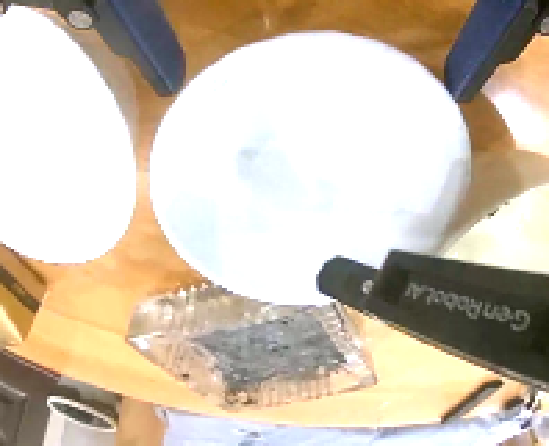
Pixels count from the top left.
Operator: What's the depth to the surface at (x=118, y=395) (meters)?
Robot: I'd say 1.089 m.
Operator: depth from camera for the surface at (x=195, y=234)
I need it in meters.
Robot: Looks like 0.136 m.
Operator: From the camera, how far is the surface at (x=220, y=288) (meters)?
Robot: The depth is 0.225 m.
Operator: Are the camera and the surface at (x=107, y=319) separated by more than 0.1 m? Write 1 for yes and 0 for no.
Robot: 1
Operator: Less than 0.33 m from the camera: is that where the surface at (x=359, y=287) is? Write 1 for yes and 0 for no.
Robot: 1
